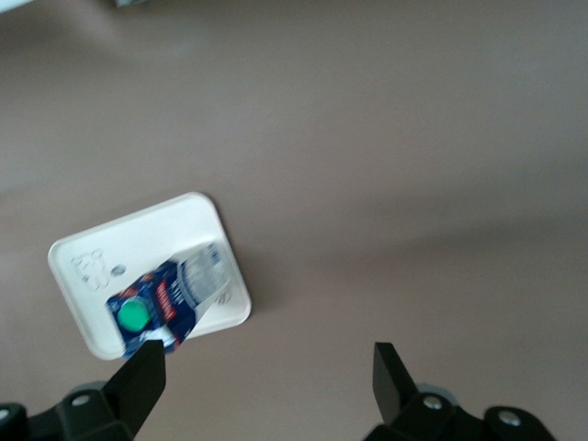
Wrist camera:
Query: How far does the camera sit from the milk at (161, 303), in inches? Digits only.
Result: 16
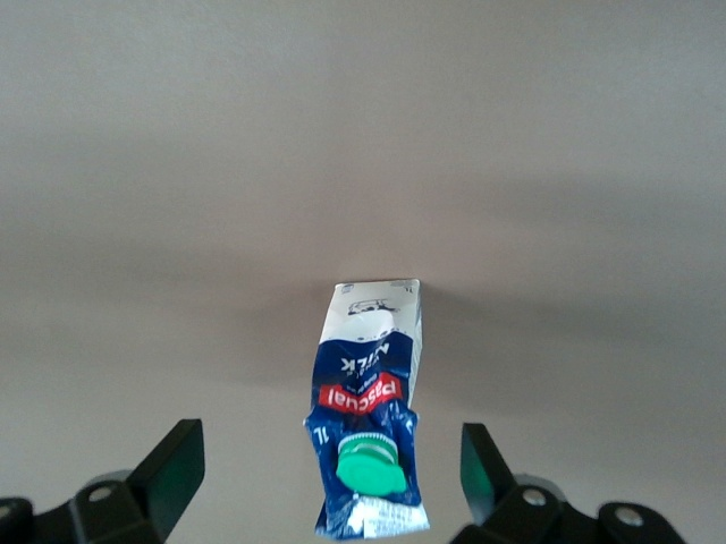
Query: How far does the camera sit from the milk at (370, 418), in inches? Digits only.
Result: 9
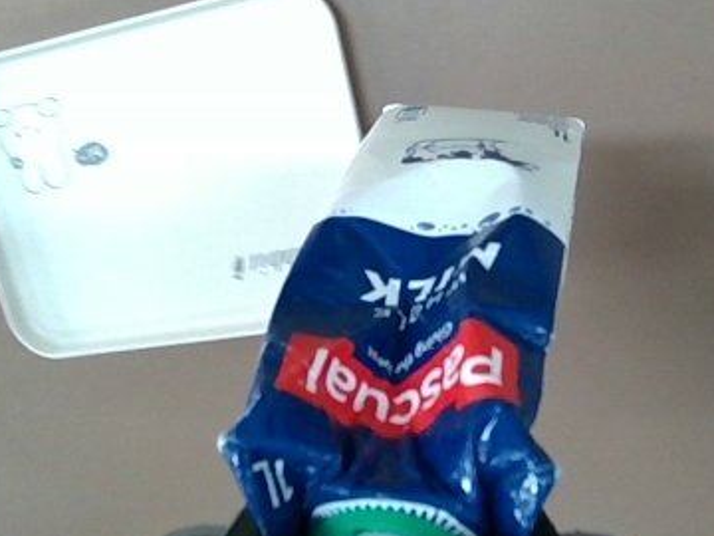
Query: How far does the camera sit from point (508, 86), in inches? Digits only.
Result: 18
